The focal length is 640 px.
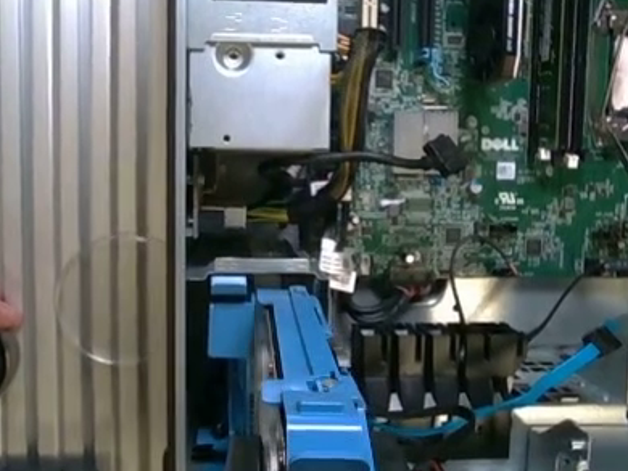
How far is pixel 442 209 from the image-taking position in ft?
1.457

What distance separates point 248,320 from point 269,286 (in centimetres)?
1.9

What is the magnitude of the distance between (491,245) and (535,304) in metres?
0.063

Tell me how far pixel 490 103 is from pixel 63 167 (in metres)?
0.299

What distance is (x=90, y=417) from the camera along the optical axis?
45.0cm

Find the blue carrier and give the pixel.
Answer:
(300, 373)

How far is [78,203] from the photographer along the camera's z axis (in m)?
0.435

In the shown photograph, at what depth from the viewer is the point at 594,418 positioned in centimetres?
38.8

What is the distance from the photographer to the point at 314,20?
0.902ft

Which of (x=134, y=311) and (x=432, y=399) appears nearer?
(x=432, y=399)

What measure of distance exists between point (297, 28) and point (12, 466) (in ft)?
1.226

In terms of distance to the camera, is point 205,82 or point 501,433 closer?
point 205,82

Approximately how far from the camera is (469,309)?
0.466 metres

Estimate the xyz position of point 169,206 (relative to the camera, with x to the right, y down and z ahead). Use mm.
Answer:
(-63, -13, 273)

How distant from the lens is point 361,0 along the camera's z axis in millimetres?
406

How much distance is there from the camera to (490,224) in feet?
1.474

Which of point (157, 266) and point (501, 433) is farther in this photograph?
point (157, 266)

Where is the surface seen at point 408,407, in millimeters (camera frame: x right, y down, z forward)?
(53, 98, 369)
